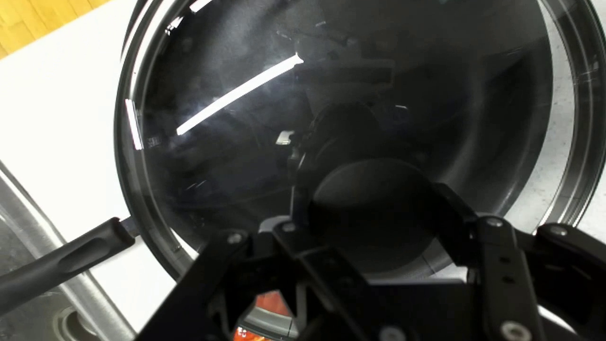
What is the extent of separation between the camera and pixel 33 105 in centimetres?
30.0

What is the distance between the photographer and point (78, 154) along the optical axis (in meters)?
0.314

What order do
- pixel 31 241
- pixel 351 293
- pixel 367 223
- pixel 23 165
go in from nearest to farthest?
pixel 351 293 < pixel 367 223 < pixel 23 165 < pixel 31 241

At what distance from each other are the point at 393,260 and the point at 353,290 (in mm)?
76

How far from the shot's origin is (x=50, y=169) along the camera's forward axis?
32.1 centimetres

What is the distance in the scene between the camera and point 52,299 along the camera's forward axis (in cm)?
37.8

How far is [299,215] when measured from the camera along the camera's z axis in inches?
5.22

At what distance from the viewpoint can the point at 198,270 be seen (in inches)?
3.89

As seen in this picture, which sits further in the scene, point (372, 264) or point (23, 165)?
point (23, 165)

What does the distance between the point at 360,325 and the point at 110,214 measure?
0.332 metres

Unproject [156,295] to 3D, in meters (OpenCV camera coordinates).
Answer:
(-0.160, 0.138, 0.369)

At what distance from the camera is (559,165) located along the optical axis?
29.0 centimetres

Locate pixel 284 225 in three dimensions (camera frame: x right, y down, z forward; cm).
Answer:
(-0.8, 2.1, 12.3)

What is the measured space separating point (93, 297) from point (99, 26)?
28.2cm

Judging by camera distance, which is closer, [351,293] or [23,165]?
[351,293]

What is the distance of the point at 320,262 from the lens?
0.092 meters

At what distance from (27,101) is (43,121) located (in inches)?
0.78

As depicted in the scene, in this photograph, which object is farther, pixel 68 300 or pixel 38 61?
pixel 68 300

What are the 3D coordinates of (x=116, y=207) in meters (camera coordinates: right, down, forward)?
(-0.183, 0.040, 0.333)

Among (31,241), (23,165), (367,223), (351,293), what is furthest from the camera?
(31,241)

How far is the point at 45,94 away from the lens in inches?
11.61

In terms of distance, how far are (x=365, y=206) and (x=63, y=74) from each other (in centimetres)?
28.3

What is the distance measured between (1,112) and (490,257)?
38.8cm
